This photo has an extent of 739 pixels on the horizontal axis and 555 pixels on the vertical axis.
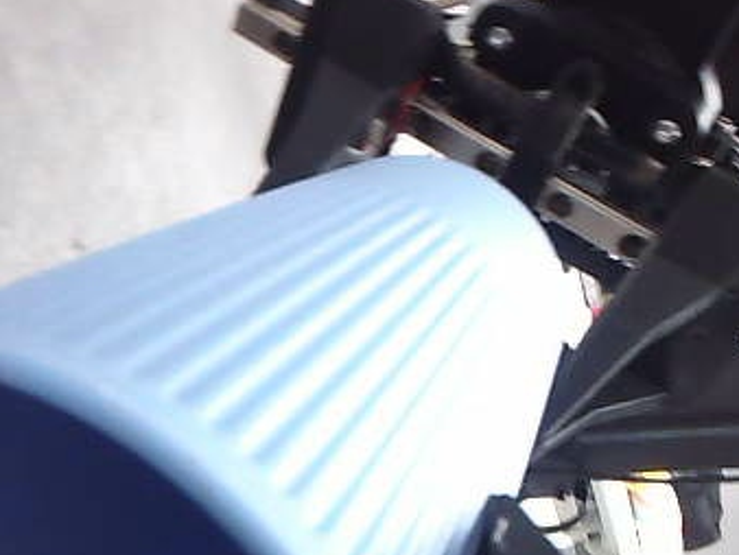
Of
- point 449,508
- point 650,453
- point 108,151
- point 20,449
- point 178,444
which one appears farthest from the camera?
point 650,453

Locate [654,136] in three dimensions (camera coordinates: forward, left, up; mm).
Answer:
(231, -67, 33)

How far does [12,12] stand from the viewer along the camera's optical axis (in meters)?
0.37

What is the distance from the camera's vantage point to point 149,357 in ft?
0.27

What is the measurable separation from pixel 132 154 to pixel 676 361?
26.7cm

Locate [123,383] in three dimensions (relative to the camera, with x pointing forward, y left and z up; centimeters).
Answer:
(7.9, 1.9, -0.8)

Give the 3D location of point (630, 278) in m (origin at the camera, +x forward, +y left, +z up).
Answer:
(0.214, -0.057, 0.000)

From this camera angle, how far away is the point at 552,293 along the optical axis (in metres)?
0.16

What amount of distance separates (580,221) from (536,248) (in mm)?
80

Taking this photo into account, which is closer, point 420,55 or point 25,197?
point 420,55

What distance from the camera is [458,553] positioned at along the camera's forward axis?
10.1 centimetres

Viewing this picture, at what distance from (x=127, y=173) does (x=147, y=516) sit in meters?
0.30

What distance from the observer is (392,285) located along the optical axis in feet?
0.38

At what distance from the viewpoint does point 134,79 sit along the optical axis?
0.44 m

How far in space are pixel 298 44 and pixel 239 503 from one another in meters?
0.17

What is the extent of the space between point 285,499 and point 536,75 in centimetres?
17.4

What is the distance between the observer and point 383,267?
11.8 cm

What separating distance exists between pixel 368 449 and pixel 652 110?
0.16 meters

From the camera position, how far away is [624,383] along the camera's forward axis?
0.25m

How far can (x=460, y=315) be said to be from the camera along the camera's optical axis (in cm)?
12.1

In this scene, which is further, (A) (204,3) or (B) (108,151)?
(A) (204,3)

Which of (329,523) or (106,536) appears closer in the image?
(329,523)

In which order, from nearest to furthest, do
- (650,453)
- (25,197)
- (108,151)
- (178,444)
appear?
(178,444)
(25,197)
(108,151)
(650,453)
